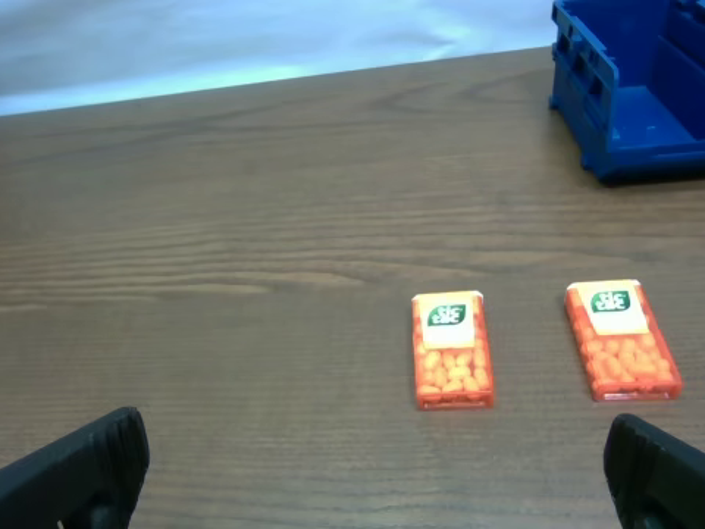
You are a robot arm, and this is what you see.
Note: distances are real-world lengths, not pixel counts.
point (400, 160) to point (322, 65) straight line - 22.3 centimeters.
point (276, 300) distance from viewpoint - 29.9 centimeters.
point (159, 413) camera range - 25.2 centimeters.
